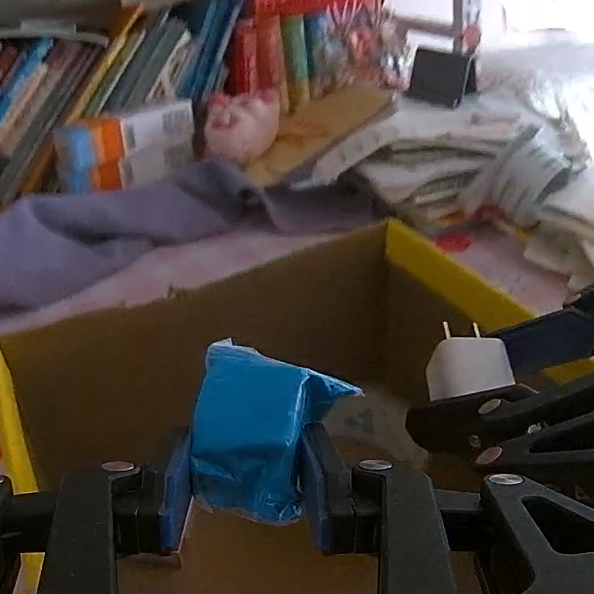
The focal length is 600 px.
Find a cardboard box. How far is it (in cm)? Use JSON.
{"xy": [95, 387], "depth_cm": 31.1}
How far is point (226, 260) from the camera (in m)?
0.57
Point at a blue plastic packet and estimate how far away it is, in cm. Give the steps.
Position in the image: (256, 401)
Edges: (235, 512), (286, 364)
Apparent size = sqrt((286 - 235)^2 + (512 - 364)^2) = 157 px
Real size: about 4.0 cm
Depth = focal length * real size / apparent size = 600 * 4.0 / 157 = 15.3 cm
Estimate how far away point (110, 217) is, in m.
0.57
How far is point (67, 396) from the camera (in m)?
0.31
